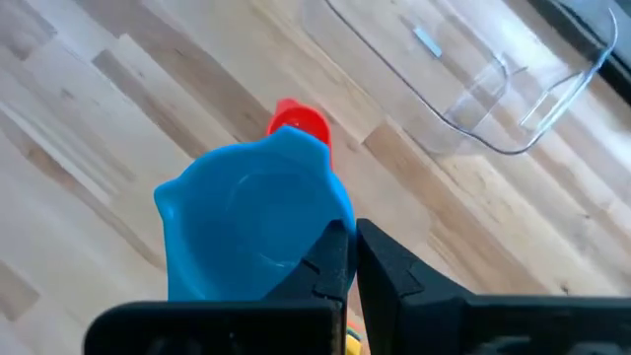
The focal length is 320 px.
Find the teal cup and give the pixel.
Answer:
(250, 222)

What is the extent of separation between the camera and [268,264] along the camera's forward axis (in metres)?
0.128

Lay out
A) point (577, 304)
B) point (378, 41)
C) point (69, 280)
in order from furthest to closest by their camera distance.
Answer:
point (378, 41)
point (69, 280)
point (577, 304)

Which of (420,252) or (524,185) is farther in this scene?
(524,185)

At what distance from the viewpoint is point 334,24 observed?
349 millimetres

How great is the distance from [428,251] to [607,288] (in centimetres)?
22.8

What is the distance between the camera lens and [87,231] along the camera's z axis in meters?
0.300

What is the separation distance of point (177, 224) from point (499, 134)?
1.204ft

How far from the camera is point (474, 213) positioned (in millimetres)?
356

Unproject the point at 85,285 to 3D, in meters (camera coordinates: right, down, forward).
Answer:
(-0.222, 0.101, 0.297)

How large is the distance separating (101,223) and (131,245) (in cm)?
3.5

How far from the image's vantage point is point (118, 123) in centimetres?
31.1

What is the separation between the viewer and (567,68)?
1.261 feet

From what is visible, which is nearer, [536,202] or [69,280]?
[69,280]

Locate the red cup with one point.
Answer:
[300,124]

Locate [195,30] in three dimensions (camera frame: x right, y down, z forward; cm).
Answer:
(-13.0, -15.4, 32.8)

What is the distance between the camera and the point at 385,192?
1.127ft

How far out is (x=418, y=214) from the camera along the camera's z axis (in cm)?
34.7

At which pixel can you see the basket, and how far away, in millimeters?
(493, 89), 369 millimeters

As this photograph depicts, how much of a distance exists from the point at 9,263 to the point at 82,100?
0.539ft
